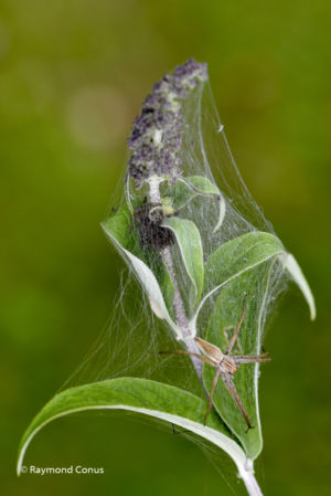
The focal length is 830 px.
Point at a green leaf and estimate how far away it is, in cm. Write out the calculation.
Pixel: (137, 402)
Edges: (49, 402), (221, 422)
Size in the image = sqrt((221 - 49)**2 + (422 - 402)**2) = 173 px
Physical size ~ 4.4 cm
Distance from the camera = focal length * physical size / size in the image = 830 * 4.4 / 173 = 21.1 cm
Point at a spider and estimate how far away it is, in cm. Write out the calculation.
Pixel: (225, 366)
Edges: (245, 295), (246, 431)
Size in the image = sqrt((246 - 245)**2 + (431 - 295)**2) = 136 px
Physical size ~ 3.7 cm
Distance from the camera = focal length * physical size / size in the image = 830 * 3.7 / 136 = 22.6 cm
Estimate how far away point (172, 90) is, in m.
0.202
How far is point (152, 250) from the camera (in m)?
0.219
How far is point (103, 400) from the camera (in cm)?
20.6
